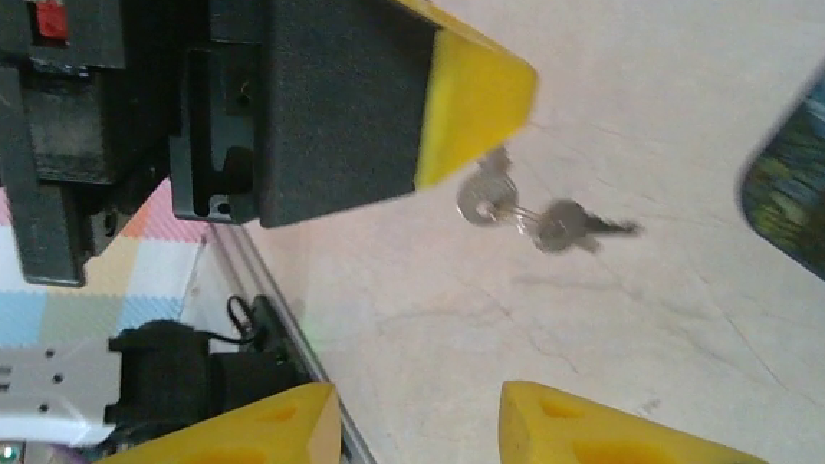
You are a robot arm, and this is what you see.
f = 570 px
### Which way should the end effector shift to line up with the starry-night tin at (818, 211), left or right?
Right

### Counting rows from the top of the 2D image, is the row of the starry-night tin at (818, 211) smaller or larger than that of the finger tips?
Smaller

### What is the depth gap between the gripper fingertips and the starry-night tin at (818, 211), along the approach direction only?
2.1in

